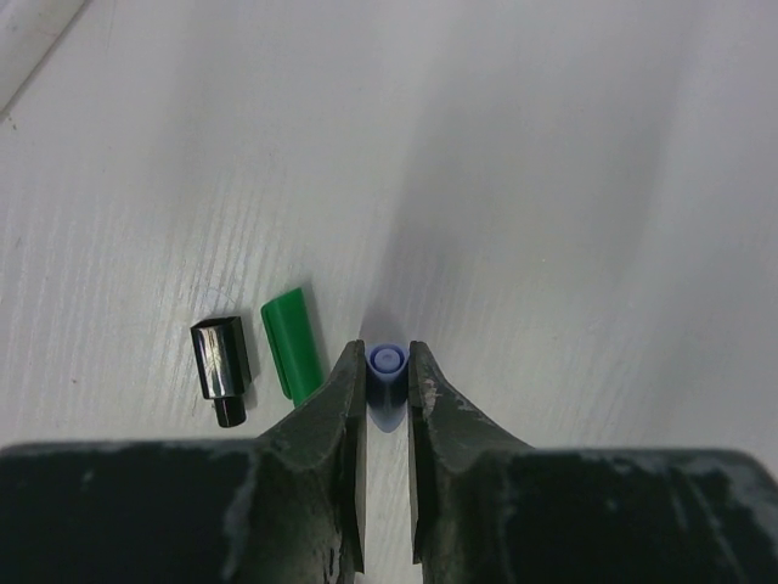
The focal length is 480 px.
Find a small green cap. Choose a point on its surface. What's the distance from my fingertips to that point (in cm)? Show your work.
Where the fingertips would meet: pixel (388, 352), depth ~ 14.9 cm
Small green cap: pixel (285, 315), depth ~ 14.3 cm
Ahead = object depth - fingertip depth = 14.3 - 14.9 = -0.6 cm
Right of the fingertips ~ -3.1 cm
Down from the fingertips ~ -1.2 cm
Distance = sqrt(ahead**2 + right**2 + down**2) = sqrt((-0.6)**2 + (-3.1)**2 + (-1.2)**2) = 3.4 cm
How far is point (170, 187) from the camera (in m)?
0.143
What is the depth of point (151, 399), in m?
0.153
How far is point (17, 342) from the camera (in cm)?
14.7
